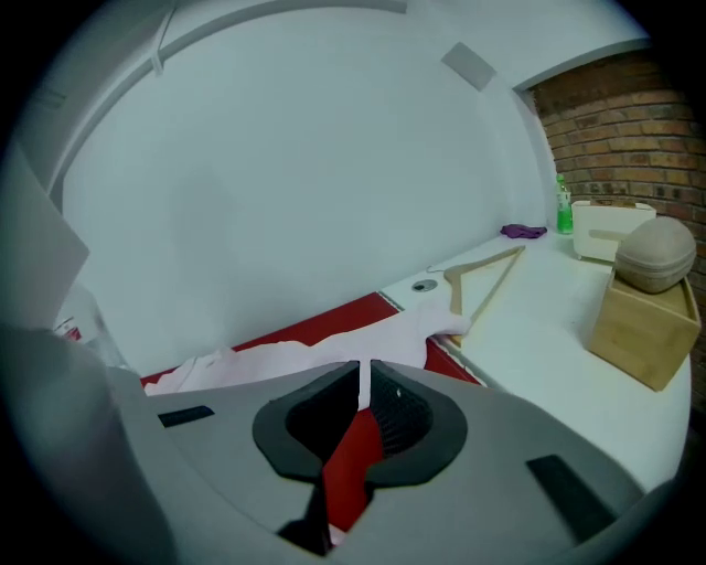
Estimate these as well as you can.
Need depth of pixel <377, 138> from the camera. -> It's roughly 40.1 centimetres from the lens.
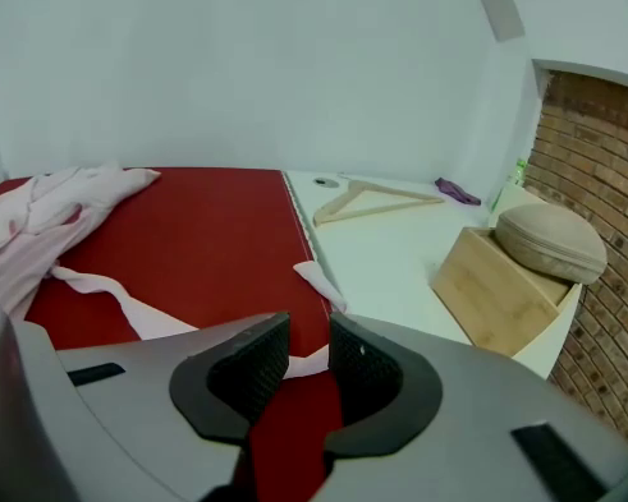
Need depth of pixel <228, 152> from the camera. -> It's roughly 44.2 centimetres from the lens.
